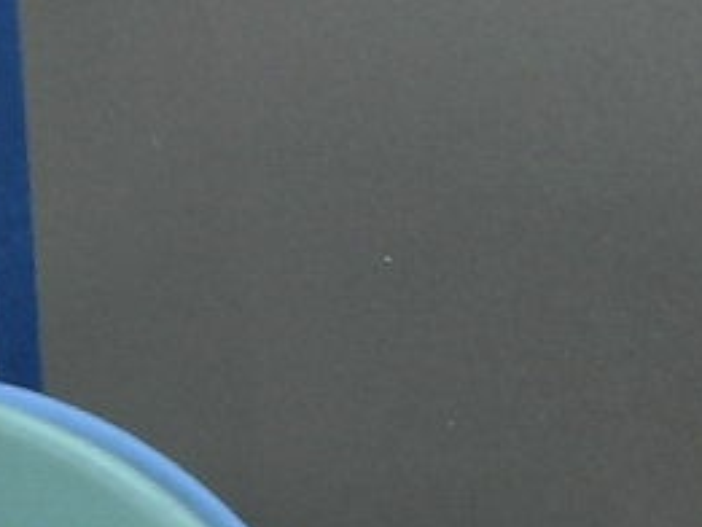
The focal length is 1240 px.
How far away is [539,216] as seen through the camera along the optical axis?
8.68 inches

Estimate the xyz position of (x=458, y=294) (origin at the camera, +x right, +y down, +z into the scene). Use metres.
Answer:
(0.019, 0.005, 0.220)

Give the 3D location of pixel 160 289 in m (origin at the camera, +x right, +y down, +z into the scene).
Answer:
(-0.035, 0.005, 0.223)

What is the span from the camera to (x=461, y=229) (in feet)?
0.725

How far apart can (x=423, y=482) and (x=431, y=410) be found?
0.042 ft

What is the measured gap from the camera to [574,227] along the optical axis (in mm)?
220

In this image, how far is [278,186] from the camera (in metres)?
0.223

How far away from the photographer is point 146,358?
0.728 ft

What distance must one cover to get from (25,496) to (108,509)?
0.50 inches

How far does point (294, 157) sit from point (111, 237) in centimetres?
3.6

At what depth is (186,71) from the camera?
225mm

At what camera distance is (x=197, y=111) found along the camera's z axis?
22.4cm

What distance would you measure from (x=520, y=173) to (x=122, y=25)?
7.7 cm

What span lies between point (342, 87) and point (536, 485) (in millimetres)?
78

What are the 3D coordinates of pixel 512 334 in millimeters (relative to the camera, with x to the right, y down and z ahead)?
(28, 12, 219)

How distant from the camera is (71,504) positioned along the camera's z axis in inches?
7.21

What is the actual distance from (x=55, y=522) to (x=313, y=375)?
5.5cm

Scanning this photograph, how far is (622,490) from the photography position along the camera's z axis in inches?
8.55
